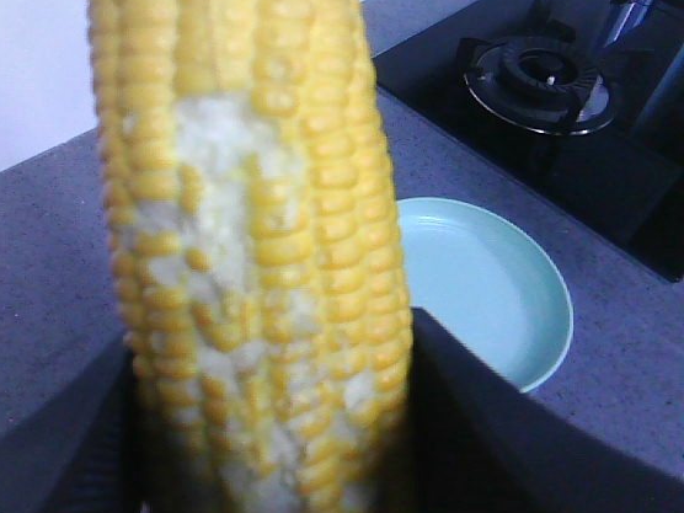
Query: Sweeping your gaze up the frame from its lower edge, which would you notice first, the cob at (x=250, y=206) or the gas burner at (x=534, y=83)?
Result: The cob
Query: In the camera image, which one lacks the other on its left side: the cob at (x=250, y=206) or the gas burner at (x=534, y=83)?
Result: The cob
Query: If this photo were turned upside down, would the cob at (x=250, y=206) show up to the right or left of the gas burner at (x=534, y=83)?
Result: Right
Query: Of the cob at (x=250, y=206) and the gas burner at (x=534, y=83), is the gas burner at (x=534, y=83) the one that isn't nearer the camera?
Result: Yes
